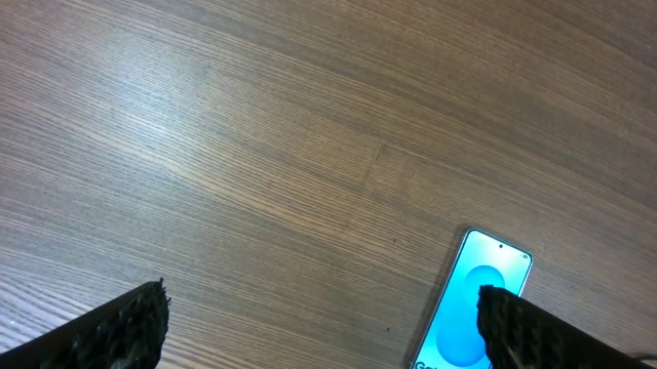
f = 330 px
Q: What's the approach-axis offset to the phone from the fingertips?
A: 17.2cm
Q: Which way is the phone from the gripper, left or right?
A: Right
